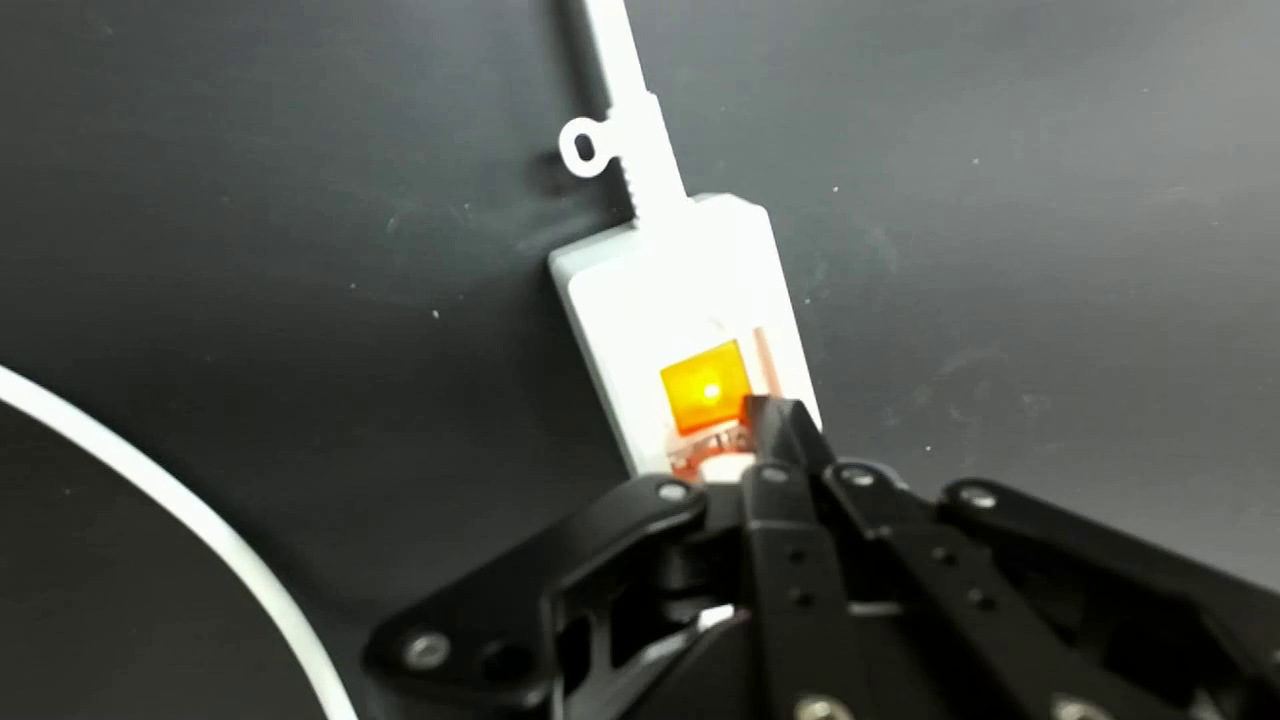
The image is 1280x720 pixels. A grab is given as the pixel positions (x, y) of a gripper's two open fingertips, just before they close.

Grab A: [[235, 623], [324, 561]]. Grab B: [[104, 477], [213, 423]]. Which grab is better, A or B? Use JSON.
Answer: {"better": "A", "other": "slips"}

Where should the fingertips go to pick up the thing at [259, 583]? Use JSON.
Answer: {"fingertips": [[203, 583], [291, 525]]}

